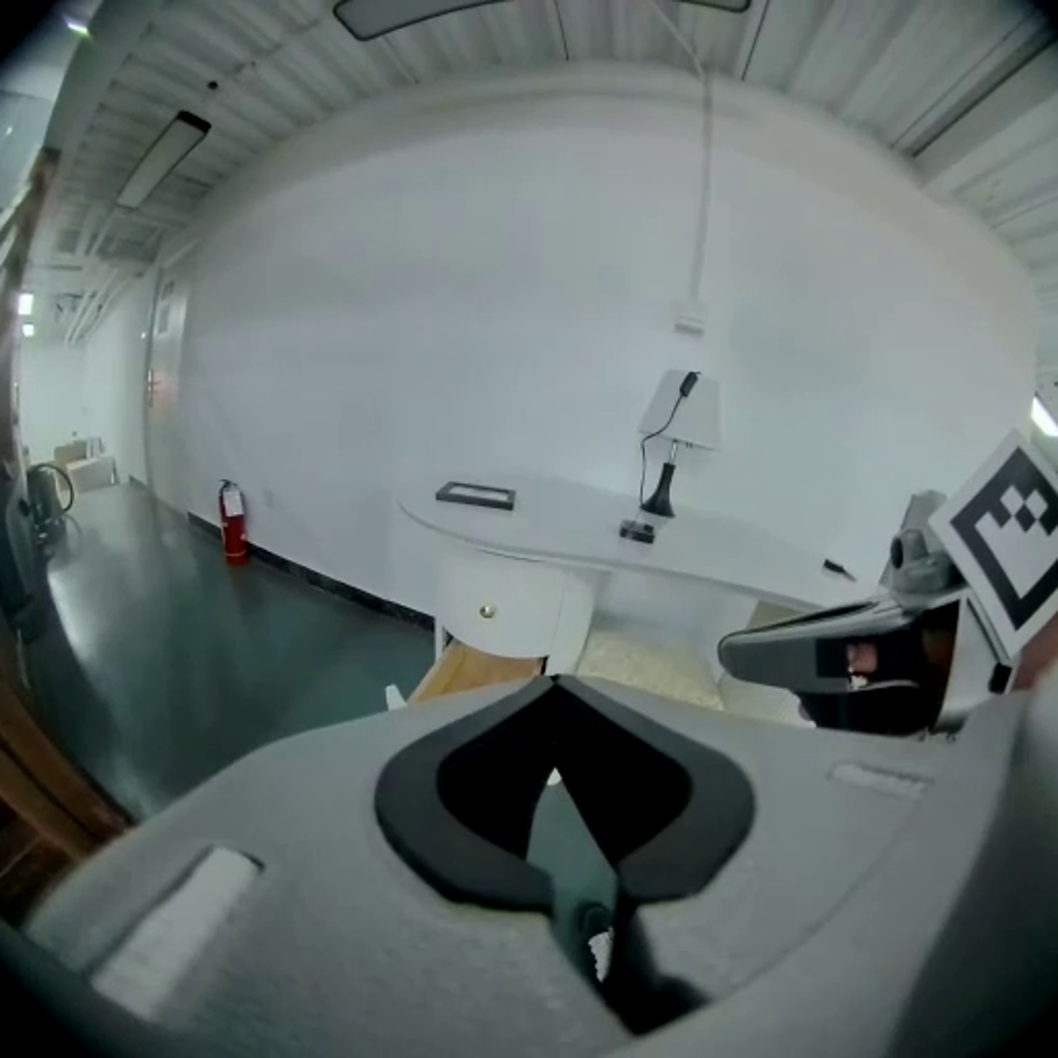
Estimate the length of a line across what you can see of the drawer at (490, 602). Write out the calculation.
Physical size ≈ 25.1 cm
Endpoints: (437, 591), (559, 617)
Apparent size = √((559 - 437)² + (617 - 591)²) = 125 px
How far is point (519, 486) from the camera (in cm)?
80.8
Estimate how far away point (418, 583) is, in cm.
120.9
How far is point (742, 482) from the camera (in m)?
0.918
